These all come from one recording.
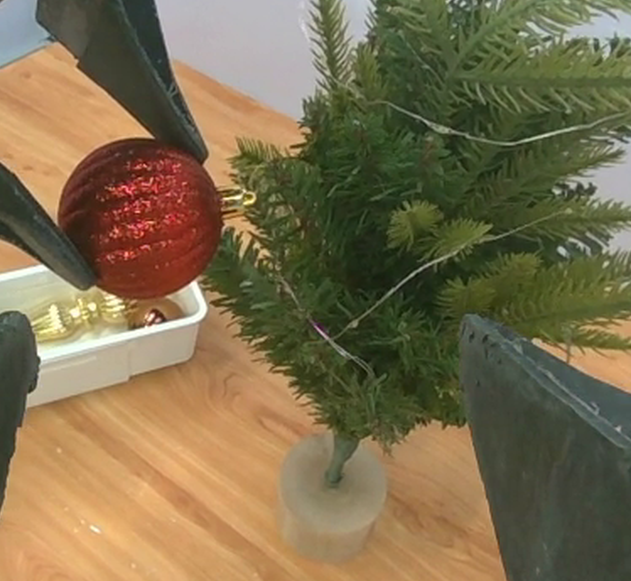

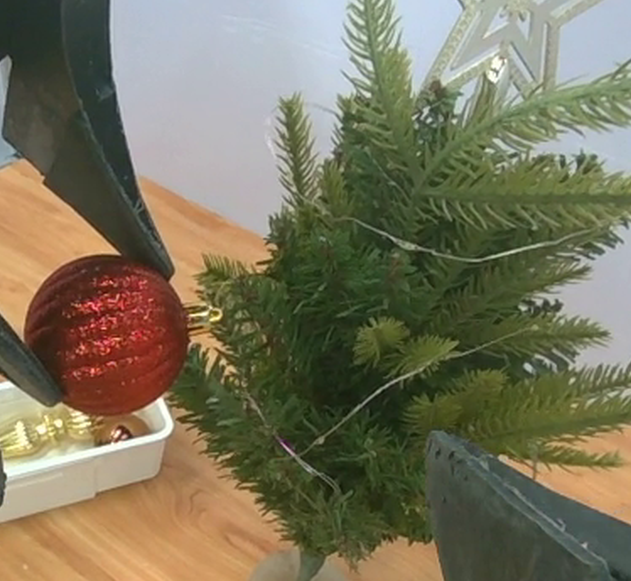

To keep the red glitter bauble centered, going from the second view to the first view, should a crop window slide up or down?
Up.

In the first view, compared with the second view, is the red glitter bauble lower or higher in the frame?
Higher.

